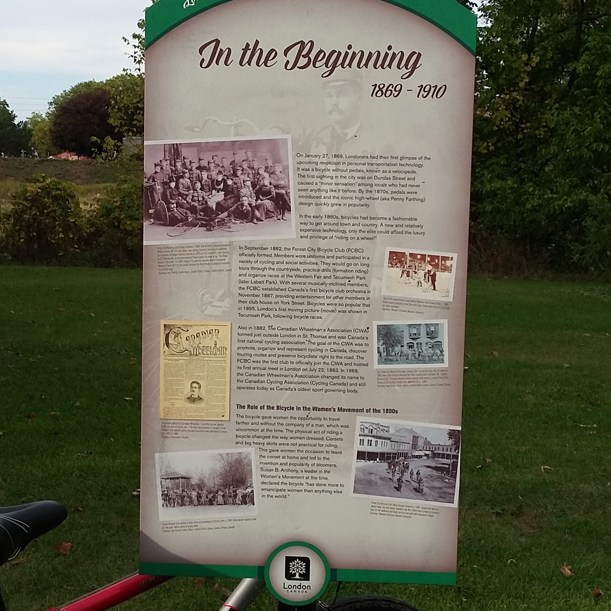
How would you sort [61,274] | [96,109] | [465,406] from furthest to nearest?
[96,109]
[61,274]
[465,406]

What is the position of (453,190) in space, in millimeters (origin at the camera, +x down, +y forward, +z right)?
(-277, 2182, 355)

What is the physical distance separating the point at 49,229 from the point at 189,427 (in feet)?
70.1

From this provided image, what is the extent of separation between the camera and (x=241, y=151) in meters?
2.18

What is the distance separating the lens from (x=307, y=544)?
2.24 m

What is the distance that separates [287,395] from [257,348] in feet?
0.44

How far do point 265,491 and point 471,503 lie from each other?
10.9ft

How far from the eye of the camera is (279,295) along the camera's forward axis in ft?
7.22

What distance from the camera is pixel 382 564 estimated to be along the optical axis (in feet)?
7.38

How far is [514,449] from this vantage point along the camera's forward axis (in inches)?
254

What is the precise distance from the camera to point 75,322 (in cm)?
1202

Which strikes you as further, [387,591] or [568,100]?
[568,100]

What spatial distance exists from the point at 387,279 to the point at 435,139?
0.35 meters

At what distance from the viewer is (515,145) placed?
2714cm

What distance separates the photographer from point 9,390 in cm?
798

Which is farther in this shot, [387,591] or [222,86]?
[387,591]

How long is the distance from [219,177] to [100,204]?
2267 centimetres

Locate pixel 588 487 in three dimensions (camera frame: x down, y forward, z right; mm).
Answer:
(1129, 5660, 1758)

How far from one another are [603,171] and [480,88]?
14.7 ft

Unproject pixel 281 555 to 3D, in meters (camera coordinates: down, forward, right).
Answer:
(0.62, 2.25, -0.06)

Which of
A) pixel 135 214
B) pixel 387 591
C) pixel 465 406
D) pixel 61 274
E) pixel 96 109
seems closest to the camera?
pixel 387 591

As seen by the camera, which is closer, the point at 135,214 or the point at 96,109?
the point at 135,214

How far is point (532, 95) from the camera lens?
27075 millimetres
